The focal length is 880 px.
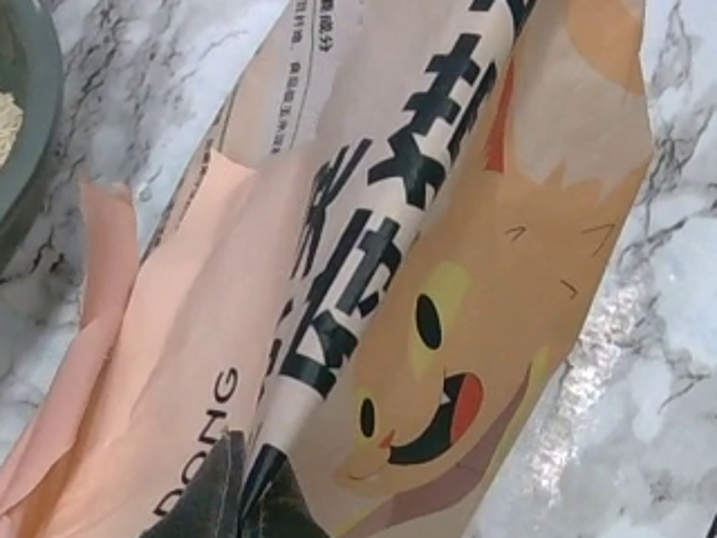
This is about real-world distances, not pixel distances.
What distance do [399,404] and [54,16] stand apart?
21.5 centimetres

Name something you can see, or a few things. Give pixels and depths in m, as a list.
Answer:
- bag (462, 258): 0.184 m

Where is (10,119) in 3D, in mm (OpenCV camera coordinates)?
(-117, -50, 292)

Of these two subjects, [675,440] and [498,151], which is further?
[675,440]

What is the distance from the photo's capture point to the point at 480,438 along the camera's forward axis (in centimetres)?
20.6

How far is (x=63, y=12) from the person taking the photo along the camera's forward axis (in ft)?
1.029

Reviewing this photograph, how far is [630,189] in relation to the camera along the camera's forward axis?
214 millimetres

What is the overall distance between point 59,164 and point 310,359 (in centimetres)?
21.4

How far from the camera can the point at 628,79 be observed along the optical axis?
0.201 m

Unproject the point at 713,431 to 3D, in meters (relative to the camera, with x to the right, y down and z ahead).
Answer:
(0.116, 0.054, 0.292)

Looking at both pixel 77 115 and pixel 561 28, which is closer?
pixel 561 28

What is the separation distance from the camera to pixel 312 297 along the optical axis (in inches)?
4.62

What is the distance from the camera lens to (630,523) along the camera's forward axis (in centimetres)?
28.0

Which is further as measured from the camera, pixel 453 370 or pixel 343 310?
pixel 453 370

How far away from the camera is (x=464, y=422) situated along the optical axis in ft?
0.647

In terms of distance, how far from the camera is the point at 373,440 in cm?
17.0

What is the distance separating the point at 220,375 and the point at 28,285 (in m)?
0.150

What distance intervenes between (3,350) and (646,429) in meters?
0.211
